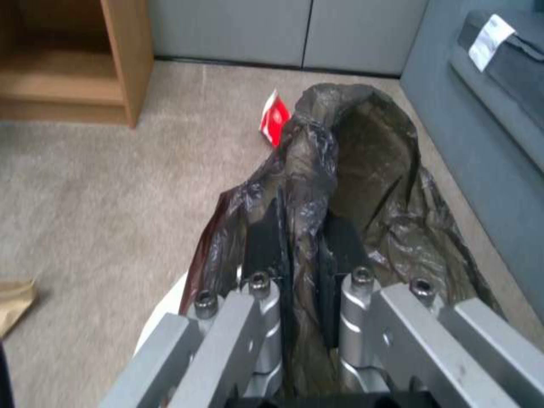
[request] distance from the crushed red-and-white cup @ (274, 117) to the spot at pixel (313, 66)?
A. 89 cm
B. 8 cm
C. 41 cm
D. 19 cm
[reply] C
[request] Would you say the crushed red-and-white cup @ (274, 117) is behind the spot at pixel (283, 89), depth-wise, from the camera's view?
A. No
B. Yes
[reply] A
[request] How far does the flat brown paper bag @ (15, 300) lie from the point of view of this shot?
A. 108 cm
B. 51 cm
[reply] B
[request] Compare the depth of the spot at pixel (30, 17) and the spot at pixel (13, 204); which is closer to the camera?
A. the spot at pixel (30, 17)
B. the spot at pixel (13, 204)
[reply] B
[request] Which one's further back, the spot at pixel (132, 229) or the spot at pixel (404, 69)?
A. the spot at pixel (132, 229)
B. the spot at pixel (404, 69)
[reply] B
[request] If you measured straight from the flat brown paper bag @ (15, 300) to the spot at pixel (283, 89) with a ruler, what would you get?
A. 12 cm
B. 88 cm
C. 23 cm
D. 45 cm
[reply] B
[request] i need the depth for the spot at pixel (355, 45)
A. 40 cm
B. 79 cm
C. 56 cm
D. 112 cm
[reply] D
